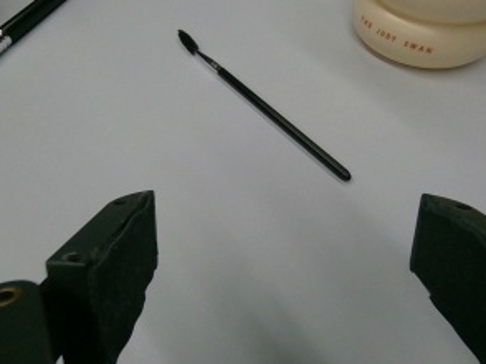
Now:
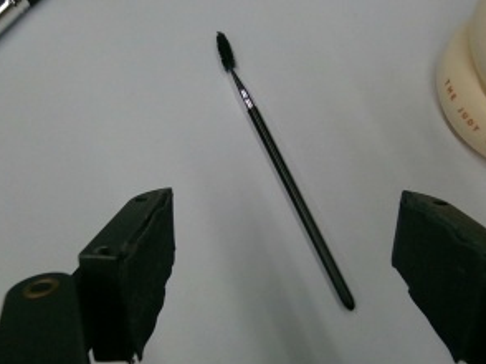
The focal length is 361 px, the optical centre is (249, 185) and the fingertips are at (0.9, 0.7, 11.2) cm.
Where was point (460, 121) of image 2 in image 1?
[380, 40]
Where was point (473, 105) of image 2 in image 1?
[385, 21]
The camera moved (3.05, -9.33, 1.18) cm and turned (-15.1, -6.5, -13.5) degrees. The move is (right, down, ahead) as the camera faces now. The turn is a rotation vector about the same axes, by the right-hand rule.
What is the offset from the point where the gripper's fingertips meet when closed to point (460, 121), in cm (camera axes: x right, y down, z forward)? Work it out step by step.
Same point in image 1: (380, 40)
Lens distortion: small
Without the rotation = (380, 40) rotated by (15.1, 6.5, 13.5) degrees = (503, -49)
Disparity in y = -49 - 121 = -170 px
Pixels from centre = -49 - 185 = -234 px
Depth = (focal length * move down - pixels from centre * move ahead) / disparity = (361 * (-9.33) - (-234) * 1.18) / (-170) = (-3368.13 - (-276.12)) / (-170) = -3092.01 / (-170) = 18.2 cm
Right of the camera ~ 10.8 cm
Down from the camera ~ -3.2 cm
Offset = (right, down, depth) - fingertips = (10.8, -3.2, 18.2) - (0.9, 0.7, 11.2) = (9.9, -3.9, 7.0) cm
Between the fingers? no
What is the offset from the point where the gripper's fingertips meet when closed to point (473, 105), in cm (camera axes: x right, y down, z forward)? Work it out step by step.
Same point in image 1: (385, 21)
Lens distortion: small
Without the rotation = (385, 21) rotated by (15.1, 6.5, 13.5) degrees = (519, -74)
Disparity in y = -74 - 105 = -179 px
Pixels from centre = -74 - 185 = -259 px
Depth = (focal length * move down - pixels from centre * move ahead) / disparity = (361 * (-9.33) - (-259) * 1.18) / (-179) = (-3368.13 - (-305.62)) / (-179) = -3062.51 / (-179) = 17.1 cm
Right of the camera ~ 10.8 cm
Down from the camera ~ -3.8 cm
Offset = (right, down, depth) - fingertips = (10.8, -3.8, 17.1) - (0.9, 0.7, 11.2) = (9.9, -4.5, 5.9) cm
Between the fingers? no
